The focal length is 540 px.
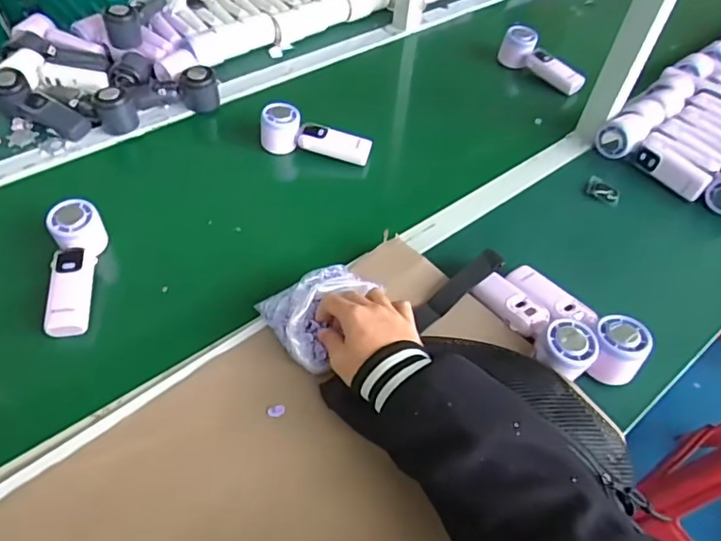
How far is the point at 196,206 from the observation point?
3.080 feet

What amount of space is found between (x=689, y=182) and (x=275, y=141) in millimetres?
589

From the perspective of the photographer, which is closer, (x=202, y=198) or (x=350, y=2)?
(x=202, y=198)

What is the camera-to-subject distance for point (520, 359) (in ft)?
1.814

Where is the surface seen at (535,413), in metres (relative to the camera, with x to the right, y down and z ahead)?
(0.146, 0.119, 0.458)

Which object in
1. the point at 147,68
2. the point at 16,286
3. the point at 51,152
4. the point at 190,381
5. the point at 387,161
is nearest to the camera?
the point at 190,381

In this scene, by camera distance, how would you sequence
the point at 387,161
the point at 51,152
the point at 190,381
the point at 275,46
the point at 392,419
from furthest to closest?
the point at 387,161, the point at 275,46, the point at 51,152, the point at 190,381, the point at 392,419

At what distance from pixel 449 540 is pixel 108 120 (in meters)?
0.702

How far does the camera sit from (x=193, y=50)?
2.914ft

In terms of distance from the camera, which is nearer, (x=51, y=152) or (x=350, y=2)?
(x=51, y=152)

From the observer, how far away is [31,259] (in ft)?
2.188

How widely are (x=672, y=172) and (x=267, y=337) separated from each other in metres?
0.622

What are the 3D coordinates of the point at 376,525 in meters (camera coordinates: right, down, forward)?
(0.013, 0.219, 0.466)

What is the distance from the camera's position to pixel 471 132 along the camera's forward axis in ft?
3.682

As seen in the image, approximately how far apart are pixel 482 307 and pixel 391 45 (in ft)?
2.197

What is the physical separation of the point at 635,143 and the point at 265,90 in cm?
58.3

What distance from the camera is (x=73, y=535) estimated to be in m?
0.449

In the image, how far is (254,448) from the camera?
509 mm

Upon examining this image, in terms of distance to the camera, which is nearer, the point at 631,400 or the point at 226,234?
the point at 631,400

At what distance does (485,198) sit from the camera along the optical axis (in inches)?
30.14

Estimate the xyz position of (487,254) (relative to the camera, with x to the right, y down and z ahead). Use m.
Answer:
(0.149, -0.020, 0.643)

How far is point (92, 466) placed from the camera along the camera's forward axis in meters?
0.480

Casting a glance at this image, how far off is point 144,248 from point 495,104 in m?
0.714
